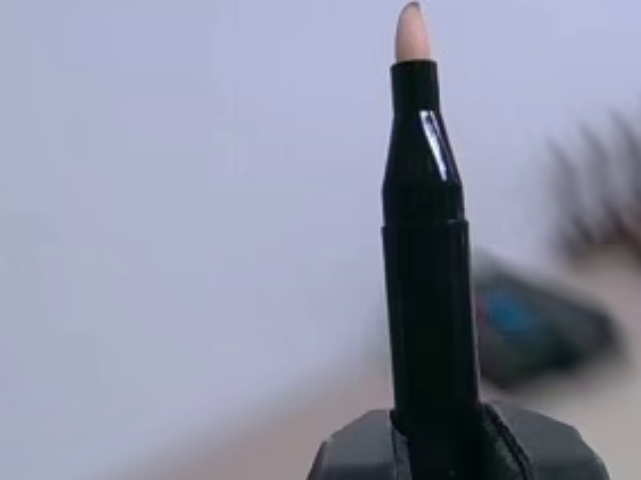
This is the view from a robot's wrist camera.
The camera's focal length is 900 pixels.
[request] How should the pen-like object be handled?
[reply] Hold it gently by its black barrel and keep the pale tip from touching anything.
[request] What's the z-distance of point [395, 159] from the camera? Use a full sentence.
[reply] From the viewpoint of this photo, point [395, 159] is 98 mm away.
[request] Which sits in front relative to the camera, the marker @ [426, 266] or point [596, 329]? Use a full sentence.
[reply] Between the marker @ [426, 266] and point [596, 329], the one closer to the camera is the marker @ [426, 266].
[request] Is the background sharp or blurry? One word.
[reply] Blurry
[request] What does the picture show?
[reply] A black pen-like object with a pale pointed tip stands upright between dark gripper fingers, in front of a blurry pale background with some dark objects on the right.
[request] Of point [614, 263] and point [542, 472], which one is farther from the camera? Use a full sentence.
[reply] When point [542, 472] and point [614, 263] are compared by camera distance, the farther is point [614, 263].
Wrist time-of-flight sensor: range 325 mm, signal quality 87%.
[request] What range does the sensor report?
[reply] 325 mm
